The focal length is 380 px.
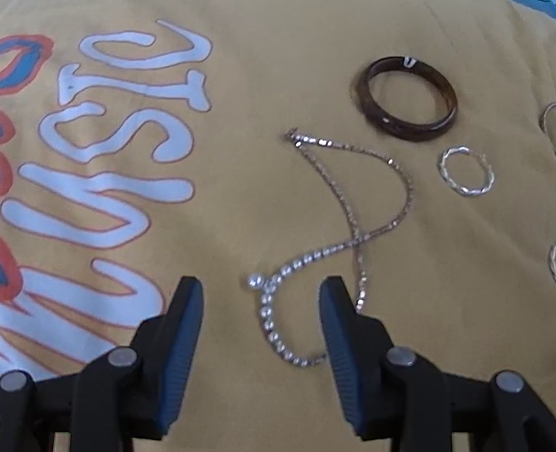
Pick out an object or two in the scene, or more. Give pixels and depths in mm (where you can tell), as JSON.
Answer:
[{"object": "bedspread", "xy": [205, 34], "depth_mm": 263}, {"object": "silver necklace", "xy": [355, 235]}]

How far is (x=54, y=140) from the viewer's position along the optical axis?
0.681ft

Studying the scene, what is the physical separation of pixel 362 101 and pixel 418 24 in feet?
0.413

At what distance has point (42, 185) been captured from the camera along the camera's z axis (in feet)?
0.626

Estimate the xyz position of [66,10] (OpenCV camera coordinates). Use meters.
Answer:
(-0.209, -0.208, 0.281)

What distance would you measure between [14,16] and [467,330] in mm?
485

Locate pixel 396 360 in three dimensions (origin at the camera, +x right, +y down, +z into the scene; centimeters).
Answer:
(2.7, 3.1, 8.0)

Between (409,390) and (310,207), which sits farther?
(310,207)

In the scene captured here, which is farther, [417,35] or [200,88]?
[417,35]

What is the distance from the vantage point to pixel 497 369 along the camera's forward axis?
6.24 inches

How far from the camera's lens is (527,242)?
0.195 meters

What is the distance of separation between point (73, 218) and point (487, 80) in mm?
318

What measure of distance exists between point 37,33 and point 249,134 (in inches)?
9.79

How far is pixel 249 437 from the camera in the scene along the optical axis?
0.140m

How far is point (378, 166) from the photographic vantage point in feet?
0.704

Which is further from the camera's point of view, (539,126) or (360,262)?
(539,126)

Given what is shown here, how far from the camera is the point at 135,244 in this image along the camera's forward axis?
7.00 inches

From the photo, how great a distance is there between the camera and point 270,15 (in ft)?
0.917
